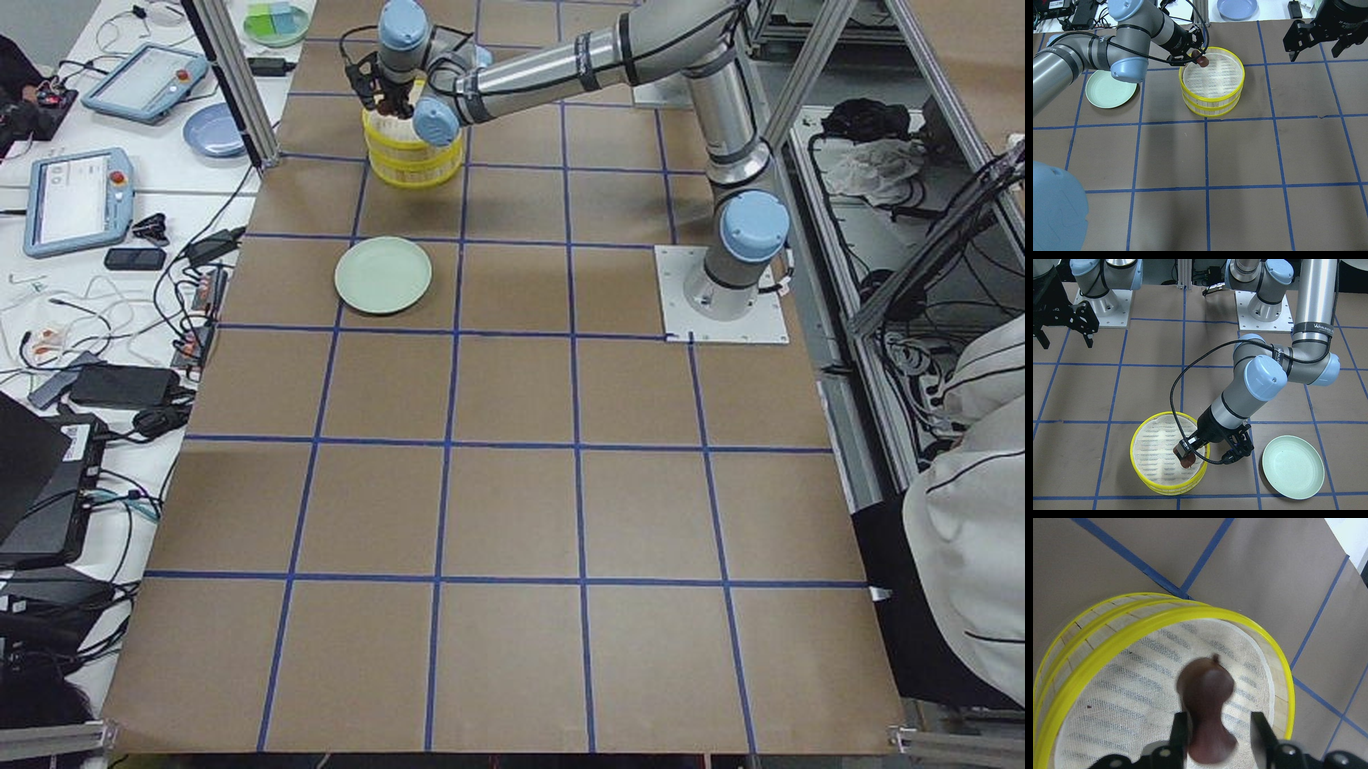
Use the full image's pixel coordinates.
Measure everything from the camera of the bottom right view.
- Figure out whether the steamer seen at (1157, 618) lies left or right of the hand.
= left
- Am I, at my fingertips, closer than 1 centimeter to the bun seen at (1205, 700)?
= no
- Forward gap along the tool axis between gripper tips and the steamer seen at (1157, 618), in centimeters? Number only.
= 1.9
